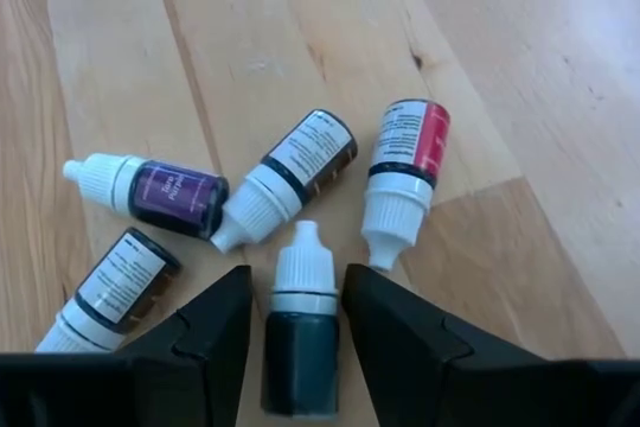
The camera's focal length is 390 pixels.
To swap the purple-labelled bottle seen at 167,195 and the dark white-capped dropper bottle seen at 300,378, which way should someone at the camera slide the purple-labelled bottle seen at 167,195, right or left?
right
If this image were projected onto a thin screen and watched from behind the screen, would the dark white-capped dropper bottle seen at 300,378 appear to the left or right of the purple-labelled bottle seen at 167,195?
left
